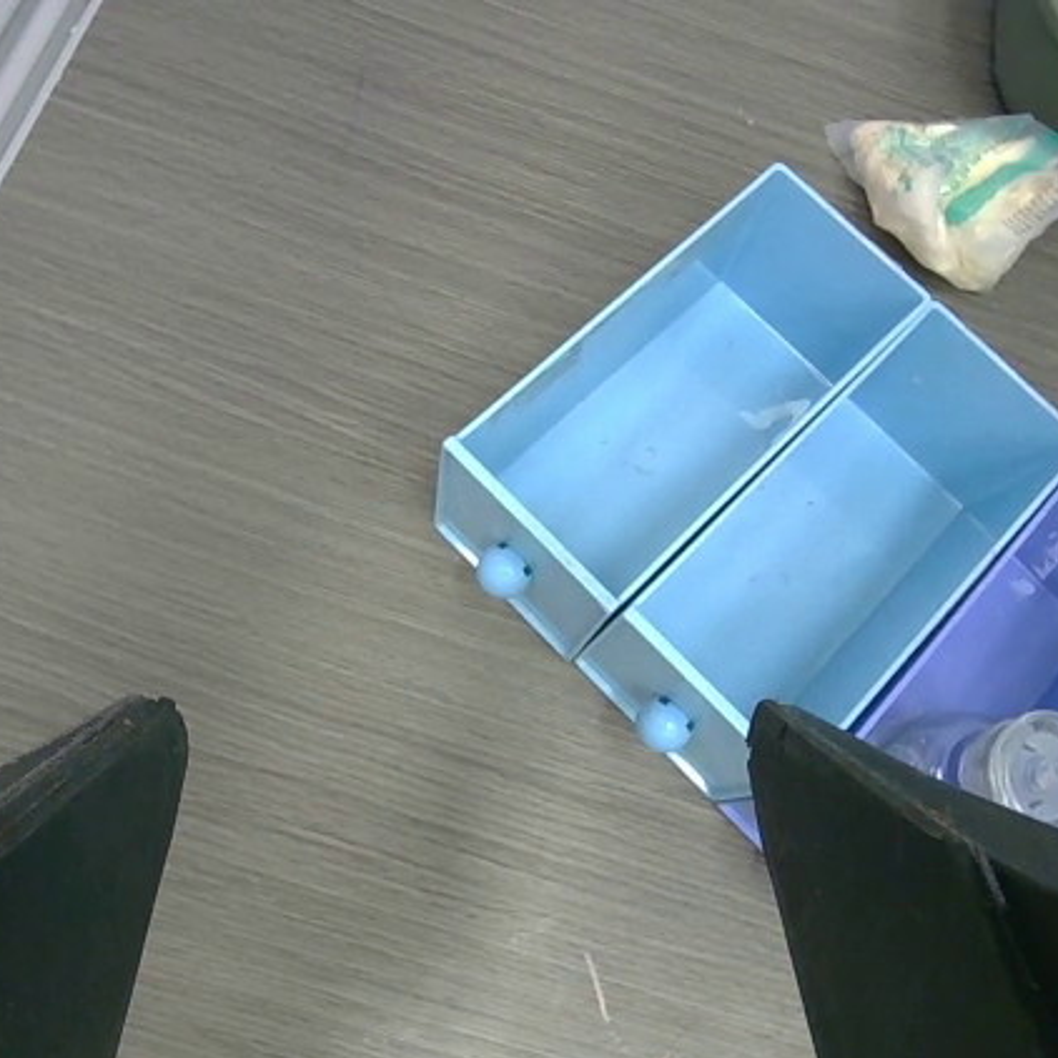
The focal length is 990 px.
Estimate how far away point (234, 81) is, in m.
0.412
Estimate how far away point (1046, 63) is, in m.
0.415
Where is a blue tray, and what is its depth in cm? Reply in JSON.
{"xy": [580, 482], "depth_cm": 38.2}
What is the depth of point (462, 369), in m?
0.392
